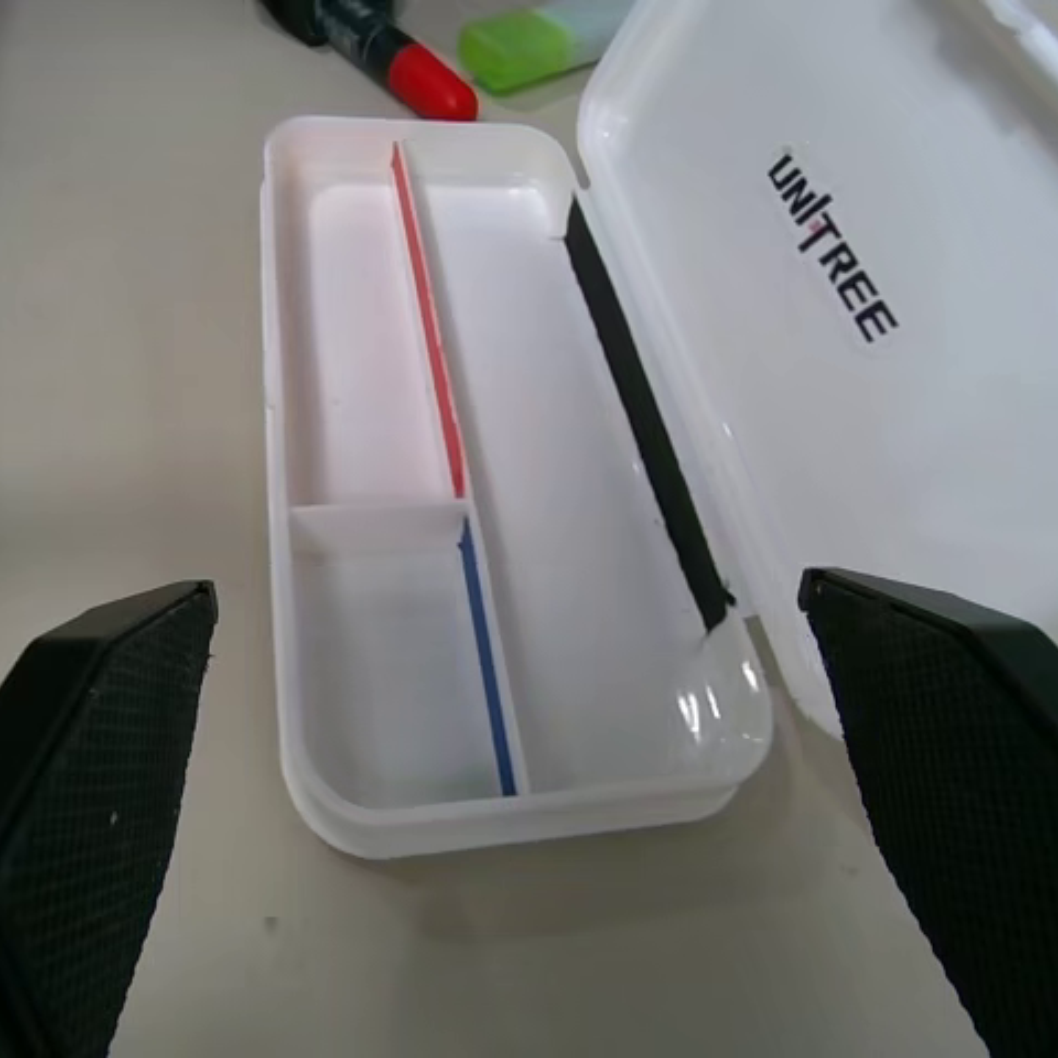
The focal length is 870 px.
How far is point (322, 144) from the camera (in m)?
0.242
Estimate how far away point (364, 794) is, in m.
0.153
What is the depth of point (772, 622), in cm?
16.3
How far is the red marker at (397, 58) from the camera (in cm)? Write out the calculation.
Actual size ≈ 1.6 cm
Opposite edges: (380, 81), (413, 40)
Size in the image = √((413 - 380)² + (81 - 40)²) = 53 px
Distance from the camera = focal length × actual size / size in the image = 870 × 1.6 / 53 = 26.3 cm
